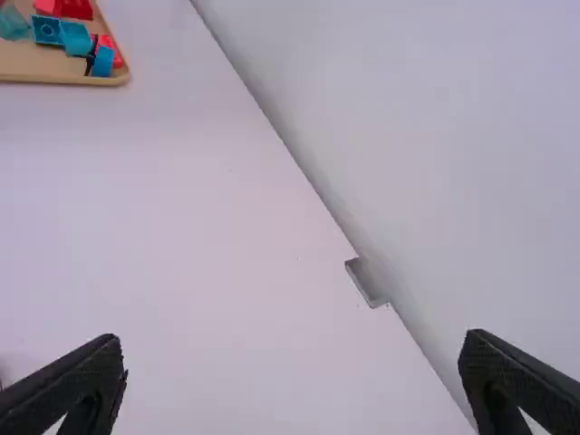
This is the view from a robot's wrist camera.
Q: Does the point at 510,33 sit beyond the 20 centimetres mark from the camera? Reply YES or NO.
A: YES.
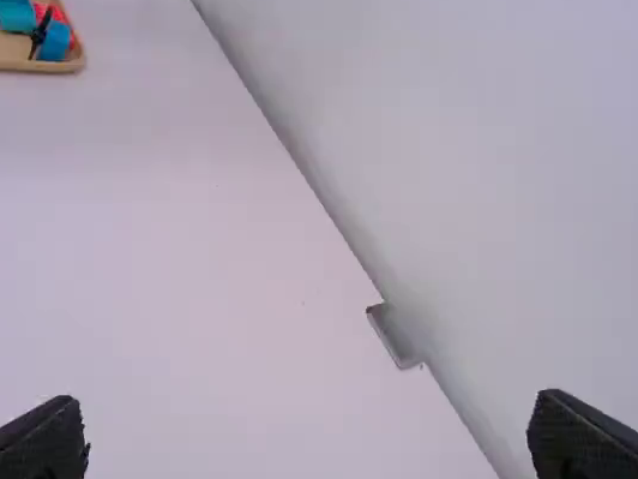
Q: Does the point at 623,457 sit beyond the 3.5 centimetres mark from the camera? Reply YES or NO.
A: YES.
